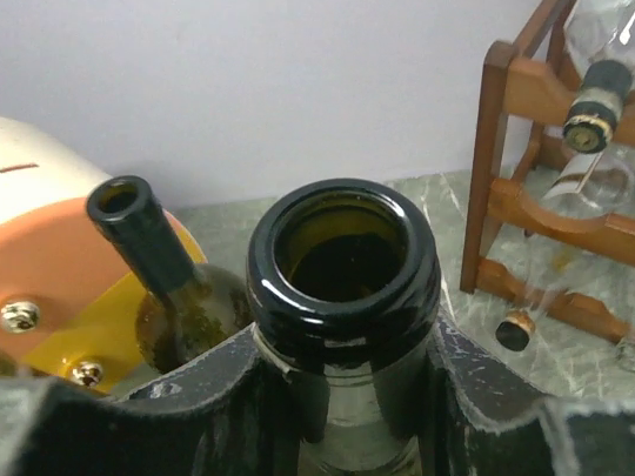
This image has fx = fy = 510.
From the spot at pixel (220,93) to the dark bottle at (142,247) it is thirty-four centimetres.
Between the spot at pixel (552,300) and the dark bottle at (142,247), the object deeper in the scene is the spot at pixel (552,300).
The distance from the spot at pixel (480,280) to the spot at pixel (240,413) is forty-five centimetres.
The spot at pixel (289,59) lies at a distance from the spot at pixel (552,300) of about thirty-five centimetres.
The range from the camera to the spot at pixel (240,413) is eight centimetres.
Relative to the camera, the spot at pixel (48,302) sits at a depth of thirty-three centimetres.
